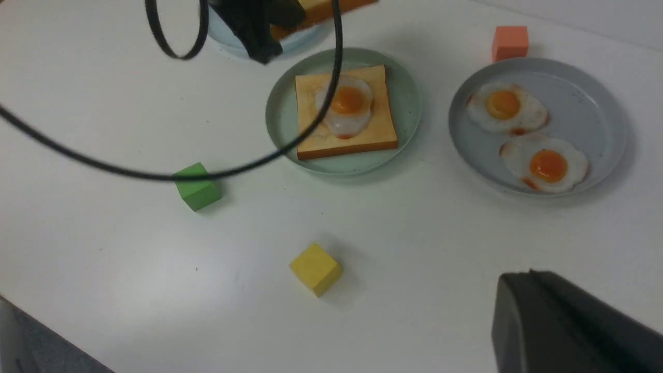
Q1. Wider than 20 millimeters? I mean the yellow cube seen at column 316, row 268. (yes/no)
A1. yes

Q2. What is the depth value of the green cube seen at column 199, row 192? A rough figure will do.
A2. 51 centimeters

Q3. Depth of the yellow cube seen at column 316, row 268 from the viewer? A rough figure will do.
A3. 46 centimeters

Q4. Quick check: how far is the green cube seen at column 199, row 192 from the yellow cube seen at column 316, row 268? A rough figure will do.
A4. 16 centimeters

